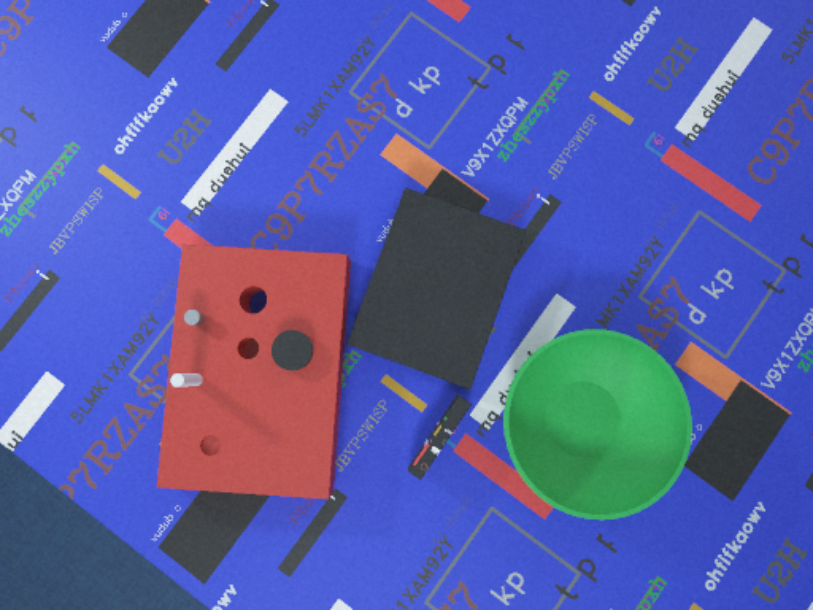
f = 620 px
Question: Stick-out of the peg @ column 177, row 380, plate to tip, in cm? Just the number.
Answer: 4

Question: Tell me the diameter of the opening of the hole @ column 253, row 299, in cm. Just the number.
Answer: 2

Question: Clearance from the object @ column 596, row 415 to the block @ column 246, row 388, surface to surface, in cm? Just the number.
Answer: 12

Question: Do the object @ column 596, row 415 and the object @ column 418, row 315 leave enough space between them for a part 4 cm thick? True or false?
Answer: False

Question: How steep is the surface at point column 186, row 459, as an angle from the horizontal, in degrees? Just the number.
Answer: 0

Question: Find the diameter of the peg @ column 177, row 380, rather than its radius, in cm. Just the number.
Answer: 1

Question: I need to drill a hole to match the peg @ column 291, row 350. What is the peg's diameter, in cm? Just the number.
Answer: 3

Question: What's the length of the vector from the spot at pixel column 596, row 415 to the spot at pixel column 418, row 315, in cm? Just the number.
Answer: 16

